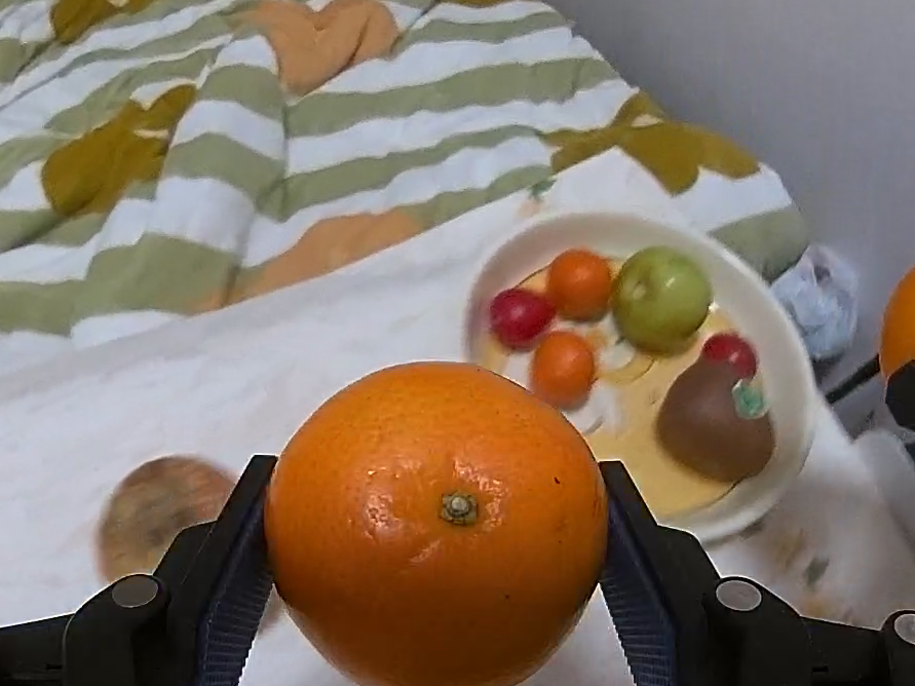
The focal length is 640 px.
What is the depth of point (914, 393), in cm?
12.9
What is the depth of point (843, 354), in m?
0.79
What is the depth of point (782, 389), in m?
0.32
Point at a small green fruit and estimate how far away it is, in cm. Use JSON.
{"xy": [662, 295], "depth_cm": 31.0}
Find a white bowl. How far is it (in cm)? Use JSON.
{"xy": [532, 248], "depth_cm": 34.8}
